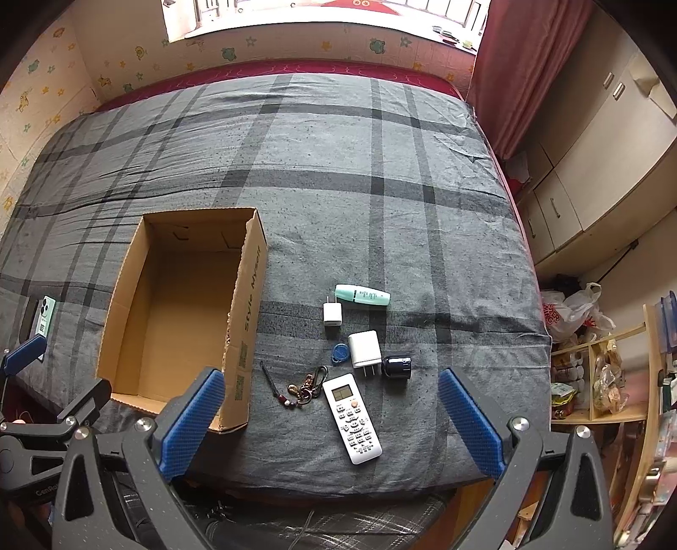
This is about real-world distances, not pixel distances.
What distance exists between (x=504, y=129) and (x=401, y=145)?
786mm

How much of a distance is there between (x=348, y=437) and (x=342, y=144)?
0.618 meters

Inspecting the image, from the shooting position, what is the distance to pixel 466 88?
0.867 meters

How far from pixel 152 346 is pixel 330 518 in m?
0.436

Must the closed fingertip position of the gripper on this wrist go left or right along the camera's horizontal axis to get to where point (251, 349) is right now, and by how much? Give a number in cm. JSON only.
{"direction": "left", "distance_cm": 12.2}

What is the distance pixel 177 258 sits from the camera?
1.430 ft

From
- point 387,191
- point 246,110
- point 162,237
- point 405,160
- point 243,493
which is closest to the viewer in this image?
point 243,493

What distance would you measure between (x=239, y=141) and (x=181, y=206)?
230mm

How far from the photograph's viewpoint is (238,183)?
505 millimetres

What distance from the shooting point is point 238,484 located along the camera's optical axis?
308 millimetres

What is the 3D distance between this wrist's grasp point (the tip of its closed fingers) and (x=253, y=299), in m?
0.271

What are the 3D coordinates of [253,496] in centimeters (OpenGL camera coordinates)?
(-13.5, -34.1, -32.5)

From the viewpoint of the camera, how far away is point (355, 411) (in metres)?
0.352

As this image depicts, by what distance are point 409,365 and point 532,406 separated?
0.283m

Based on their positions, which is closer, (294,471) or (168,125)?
(294,471)

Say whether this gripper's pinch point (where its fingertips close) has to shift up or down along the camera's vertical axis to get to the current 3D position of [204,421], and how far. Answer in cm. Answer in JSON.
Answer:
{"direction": "down", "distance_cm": 2.0}

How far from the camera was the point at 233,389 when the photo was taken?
0.937ft

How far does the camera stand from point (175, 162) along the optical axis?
21.14 inches

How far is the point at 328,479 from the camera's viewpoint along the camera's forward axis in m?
0.321

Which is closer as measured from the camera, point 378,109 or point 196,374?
point 196,374

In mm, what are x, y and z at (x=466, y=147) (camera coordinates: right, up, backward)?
(381, 421, -593)

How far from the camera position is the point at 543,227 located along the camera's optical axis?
0.947m

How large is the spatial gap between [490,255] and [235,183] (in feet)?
1.849

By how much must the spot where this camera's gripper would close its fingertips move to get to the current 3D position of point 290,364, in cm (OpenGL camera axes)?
(-6.8, -7.1, -25.7)

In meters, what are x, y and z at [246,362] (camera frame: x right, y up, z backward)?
(-0.122, -0.096, -0.343)

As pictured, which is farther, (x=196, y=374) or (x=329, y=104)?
(x=329, y=104)

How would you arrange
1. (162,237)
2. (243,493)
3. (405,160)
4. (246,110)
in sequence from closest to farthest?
(243,493) → (162,237) → (405,160) → (246,110)
